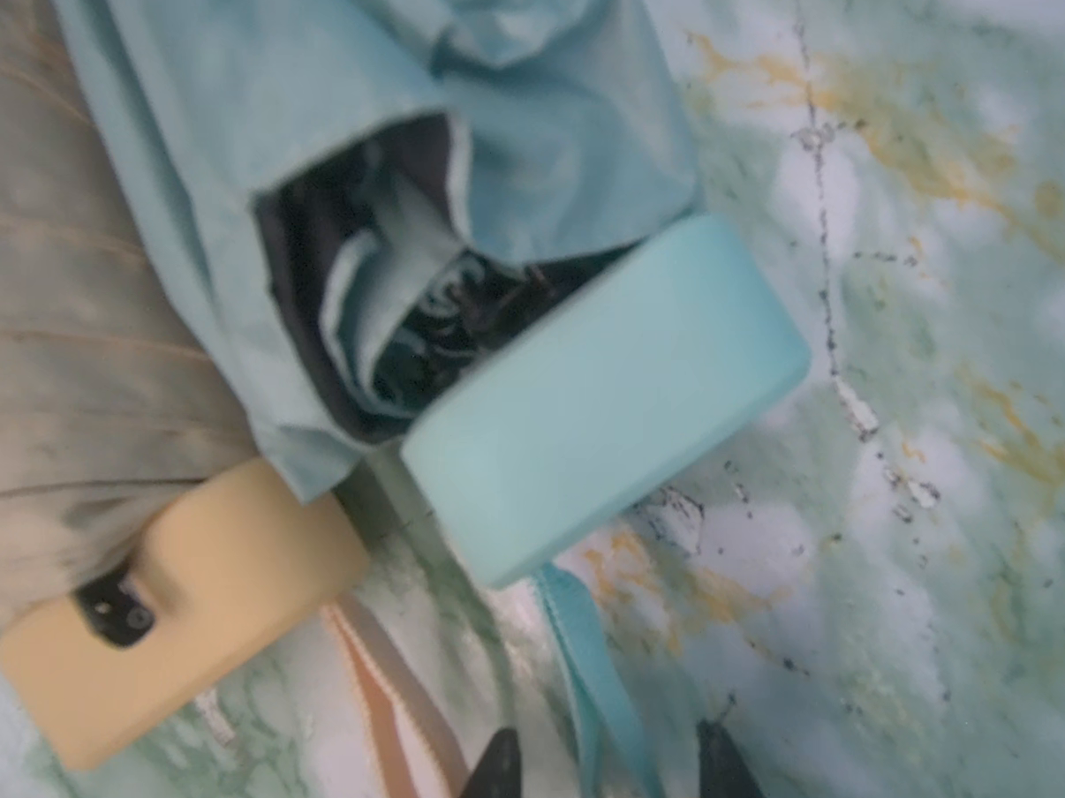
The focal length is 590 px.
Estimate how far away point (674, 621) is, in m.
0.106
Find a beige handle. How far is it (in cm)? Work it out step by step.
Position in the image: (178, 604)
Endpoints: (139, 543), (227, 673)
Size in the image = √((227 - 139)² + (673 - 543)²) = 157 px
True size ≈ 2.1 cm
Depth = focal length × true size / size in the image = 590 × 2.1 / 157 = 7.9 cm
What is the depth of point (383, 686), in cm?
9.4
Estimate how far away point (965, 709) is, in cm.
10.1
